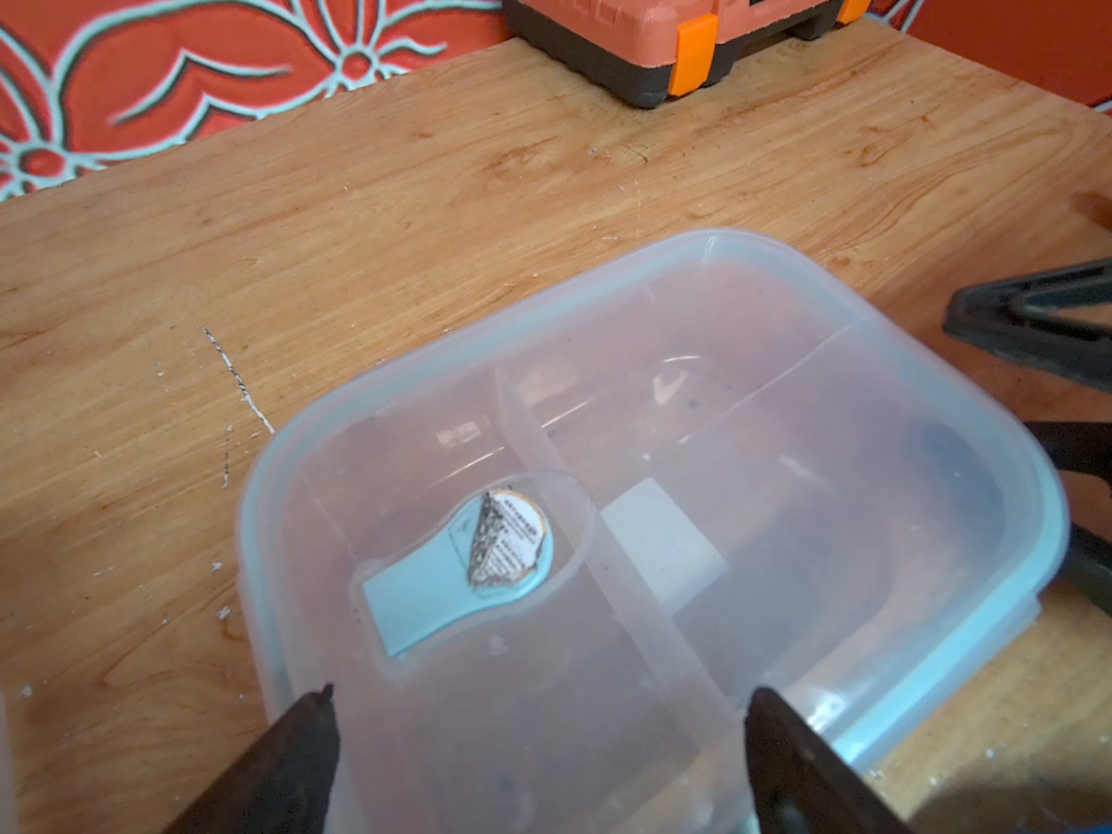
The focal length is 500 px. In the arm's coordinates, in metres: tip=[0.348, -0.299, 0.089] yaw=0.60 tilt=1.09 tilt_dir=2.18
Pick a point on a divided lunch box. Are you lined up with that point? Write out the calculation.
Divided lunch box: at (784, 510)
Where the gripper would land if it went straight down: (538, 755)
Error right in the image ≈ 0.094 m
Error up in the image ≈ 0.074 m
Image right, in the arm's axes = (cos(yaw), sin(yaw)) = (cos(0.60), sin(0.60)) = (0.825, 0.565)
Image up, in the arm's axes = (-sin(yaw), cos(yaw)) = (-0.565, 0.825)
Move = error right × image right + error up × image up = 0.094 × (0.825, 0.565) + 0.074 × (-0.565, 0.825) = (0.036, 0.114) m
New position = tip + move = (0.348, -0.299) + (0.036, 0.114) = (0.384, -0.185) m
Length of the move = √(0.036² + 0.114²) = 0.120 m
Lined up (within 0.02 m)? 0.120 ≥ 0.02, so no
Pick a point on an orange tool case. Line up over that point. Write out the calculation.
Orange tool case: at (654, 48)
Where the gripper would land if it went straight down: (538, 755)
Error right in the image ≈ 0.082 m
Error up in the image ≈ 0.362 m
Image right, in the arm's axes = (cos(yaw), sin(yaw)) = (cos(0.60), sin(0.60)) = (0.825, 0.565)
Image up, in the arm's axes = (-sin(yaw), cos(yaw)) = (-0.565, 0.825)
Move = error right × image right + error up × image up = 0.082 × (0.825, 0.565) + 0.362 × (-0.565, 0.825) = (-0.137, 0.345) m
New position = tip + move = (0.348, -0.299) + (-0.137, 0.345) = (0.211, 0.046) m
Length of the move = √((-0.137)² + 0.345²) = 0.371 m
Lined up before the move (within 0.02 m)? 0.371 ≥ 0.02, so no
